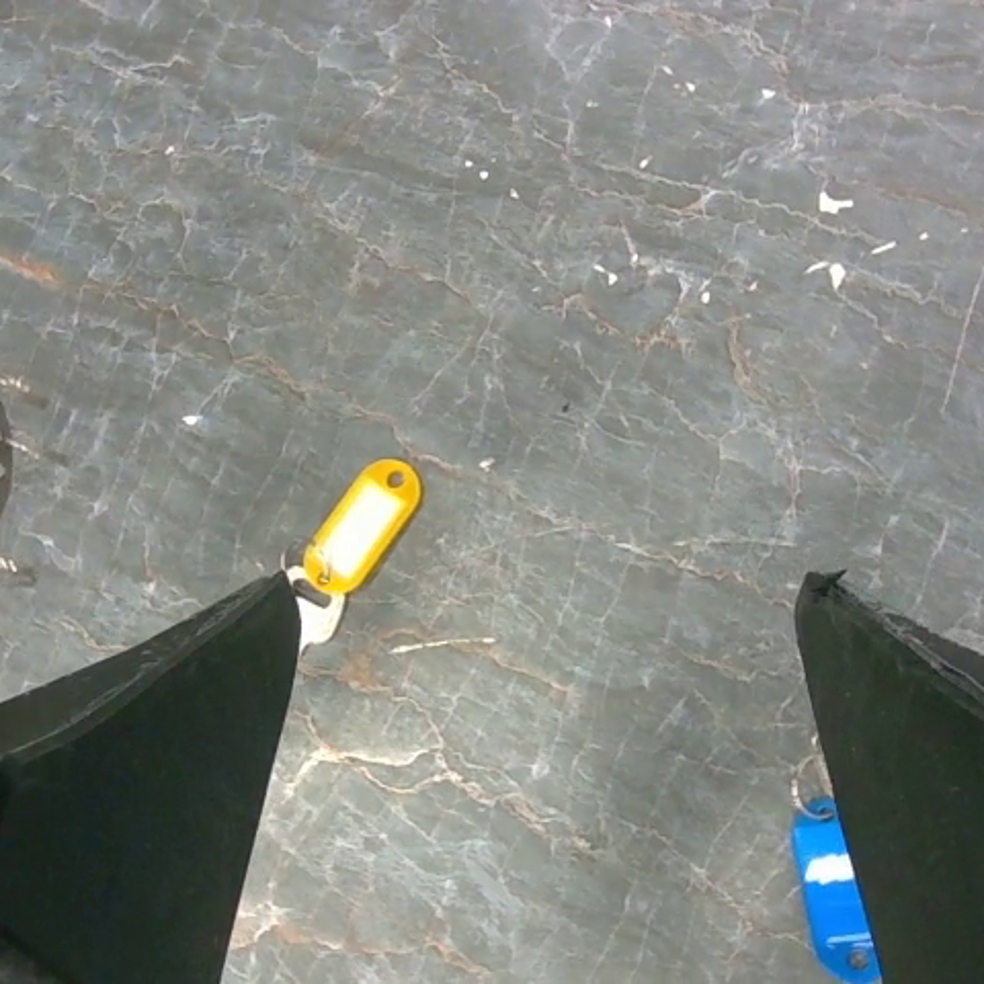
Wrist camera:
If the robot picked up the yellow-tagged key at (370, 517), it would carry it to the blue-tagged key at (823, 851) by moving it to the right in the frame.
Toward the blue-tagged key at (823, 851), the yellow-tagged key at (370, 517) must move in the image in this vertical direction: down.
